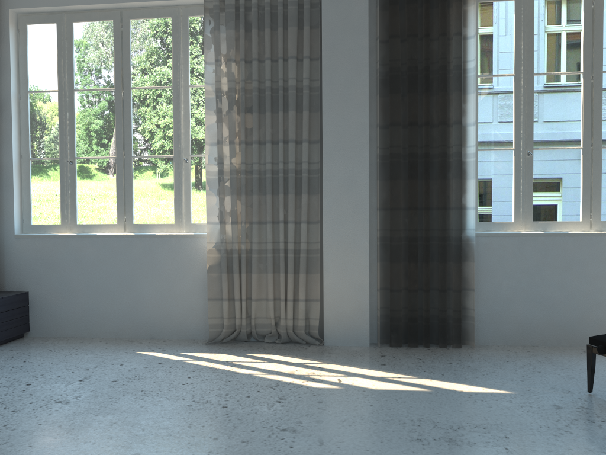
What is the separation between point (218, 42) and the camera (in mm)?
4361

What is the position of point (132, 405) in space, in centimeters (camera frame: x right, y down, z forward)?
(-96, 97, 296)

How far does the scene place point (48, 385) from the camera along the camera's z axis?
3.33m

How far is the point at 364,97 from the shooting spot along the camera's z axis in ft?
13.8

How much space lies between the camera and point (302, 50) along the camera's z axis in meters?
4.35

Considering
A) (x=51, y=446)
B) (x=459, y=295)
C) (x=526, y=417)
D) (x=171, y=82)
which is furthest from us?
(x=171, y=82)

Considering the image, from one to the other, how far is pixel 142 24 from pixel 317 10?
1561mm

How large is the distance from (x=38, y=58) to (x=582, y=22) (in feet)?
15.4

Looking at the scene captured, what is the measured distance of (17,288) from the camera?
4.73m

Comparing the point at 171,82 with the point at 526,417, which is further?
the point at 171,82

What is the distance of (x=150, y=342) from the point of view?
4463mm

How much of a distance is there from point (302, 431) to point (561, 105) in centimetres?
337

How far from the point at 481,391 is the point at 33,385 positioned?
110 inches

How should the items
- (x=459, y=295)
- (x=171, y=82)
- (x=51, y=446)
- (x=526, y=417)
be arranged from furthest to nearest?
(x=171, y=82) → (x=459, y=295) → (x=526, y=417) → (x=51, y=446)

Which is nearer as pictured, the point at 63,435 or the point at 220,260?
the point at 63,435

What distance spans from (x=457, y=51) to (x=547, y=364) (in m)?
2.45

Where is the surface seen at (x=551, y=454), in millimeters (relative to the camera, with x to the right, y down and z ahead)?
(1100, 974, 2320)

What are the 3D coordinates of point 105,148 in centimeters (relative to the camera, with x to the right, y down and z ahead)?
(-177, -77, 470)

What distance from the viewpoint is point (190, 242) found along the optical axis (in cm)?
454

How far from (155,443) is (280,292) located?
2.01 meters

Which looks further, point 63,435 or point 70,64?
point 70,64

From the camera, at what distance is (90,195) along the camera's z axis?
4.73 m

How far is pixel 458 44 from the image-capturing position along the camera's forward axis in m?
4.12
